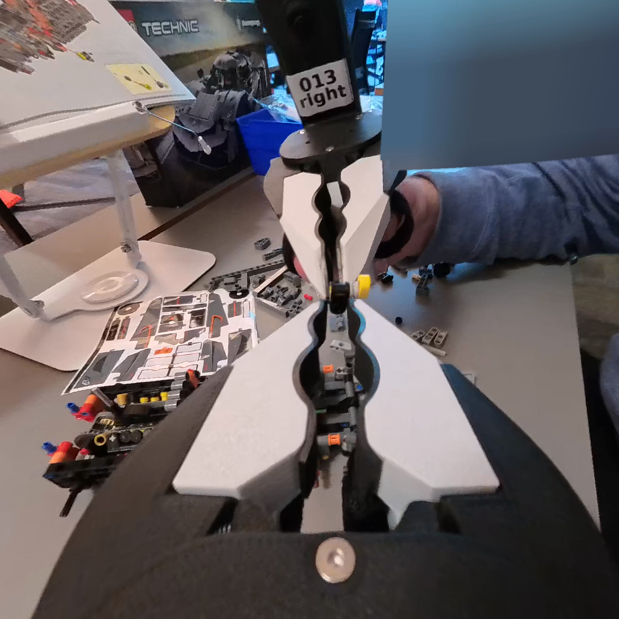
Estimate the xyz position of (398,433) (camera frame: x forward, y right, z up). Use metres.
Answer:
(0.070, 0.021, -0.029)

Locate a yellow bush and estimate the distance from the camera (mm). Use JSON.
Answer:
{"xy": [363, 286], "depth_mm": 139}

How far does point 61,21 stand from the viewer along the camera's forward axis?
14.46 inches

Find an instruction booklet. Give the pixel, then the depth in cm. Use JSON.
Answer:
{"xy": [36, 54], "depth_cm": 33.2}

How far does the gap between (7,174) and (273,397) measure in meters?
0.321

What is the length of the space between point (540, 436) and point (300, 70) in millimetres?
302

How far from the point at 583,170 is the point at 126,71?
494 mm

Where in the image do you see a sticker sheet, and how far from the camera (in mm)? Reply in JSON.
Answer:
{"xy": [170, 338], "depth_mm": 350}

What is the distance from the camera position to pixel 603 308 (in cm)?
134.2

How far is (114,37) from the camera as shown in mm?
407

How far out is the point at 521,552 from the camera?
4.7cm

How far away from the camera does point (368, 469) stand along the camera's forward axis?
68 mm

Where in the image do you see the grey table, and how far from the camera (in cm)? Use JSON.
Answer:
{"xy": [495, 367], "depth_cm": 27.5}

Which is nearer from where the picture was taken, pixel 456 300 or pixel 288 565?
pixel 288 565

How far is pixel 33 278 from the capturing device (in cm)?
47.7

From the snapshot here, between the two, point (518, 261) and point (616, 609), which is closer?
point (616, 609)

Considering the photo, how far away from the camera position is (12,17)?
335 mm

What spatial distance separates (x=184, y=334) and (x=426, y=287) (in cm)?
27.1

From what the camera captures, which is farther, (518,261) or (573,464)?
(518,261)

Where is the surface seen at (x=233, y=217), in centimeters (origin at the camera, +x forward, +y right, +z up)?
(57.3, -12.2, 14.9)

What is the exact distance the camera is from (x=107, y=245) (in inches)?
21.04
